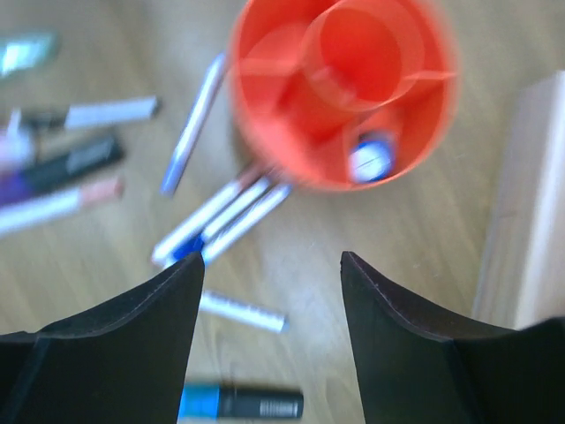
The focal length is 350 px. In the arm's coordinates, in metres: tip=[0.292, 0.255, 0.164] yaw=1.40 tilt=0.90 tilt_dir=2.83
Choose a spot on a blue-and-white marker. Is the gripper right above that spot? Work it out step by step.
Blue-and-white marker: pixel (371, 161)
Going straight down, the gripper lands at: (247, 240)
Offset right in the picture ≈ 0.079 m
Offset up in the picture ≈ 0.056 m
Picture right, in the arm's axes = (cos(yaw), sin(yaw)) = (cos(1.40), sin(1.40)) = (0.170, 0.985)
Picture up, in the arm's axes = (-sin(yaw), cos(yaw)) = (-0.985, 0.170)
Move = offset right × picture right + offset up × picture up = 0.079 × (0.170, 0.985) + 0.056 × (-0.985, 0.170) = (-0.042, 0.087) m
Goal = tip + move = (0.292, 0.255) + (-0.042, 0.087) = (0.250, 0.342) m
Length of the move = √((-0.042)² + 0.087²) = 0.097 m
Lined up (within 0.02 m)? 0.097 ≥ 0.02, so no
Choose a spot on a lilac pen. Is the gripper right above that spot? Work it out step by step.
Lilac pen: pixel (192, 124)
Going straight down, the gripper lands at: (247, 240)
Offset right in the picture ≈ -0.044 m
Offset up in the picture ≈ 0.097 m
Picture right, in the arm's axes = (cos(yaw), sin(yaw)) = (cos(1.40), sin(1.40)) = (0.170, 0.985)
Picture up, in the arm's axes = (-sin(yaw), cos(yaw)) = (-0.985, 0.170)
Move = offset right × picture right + offset up × picture up = -0.044 × (0.170, 0.985) + 0.097 × (-0.985, 0.170) = (-0.103, -0.027) m
Goal = tip + move = (0.292, 0.255) + (-0.103, -0.027) = (0.189, 0.228) m
Length of the move = √((-0.103)² + (-0.027)²) = 0.106 m
Lined up (within 0.02 m)? 0.106 ≥ 0.02, so no
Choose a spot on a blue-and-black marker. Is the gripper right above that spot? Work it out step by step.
Blue-and-black marker: pixel (248, 404)
Going straight down, the gripper lands at: (247, 240)
Offset right in the picture ≈ -0.002 m
Offset up in the picture ≈ -0.133 m
Picture right, in the arm's axes = (cos(yaw), sin(yaw)) = (cos(1.40), sin(1.40)) = (0.170, 0.985)
Picture up, in the arm's axes = (-sin(yaw), cos(yaw)) = (-0.985, 0.170)
Move = offset right × picture right + offset up × picture up = -0.002 × (0.170, 0.985) + (-0.133) × (-0.985, 0.170) = (0.131, -0.025) m
Goal = tip + move = (0.292, 0.255) + (0.131, -0.025) = (0.423, 0.230) m
Length of the move = √(0.131² + (-0.025)²) = 0.133 m
Lined up (within 0.02 m)? 0.133 ≥ 0.02, so no
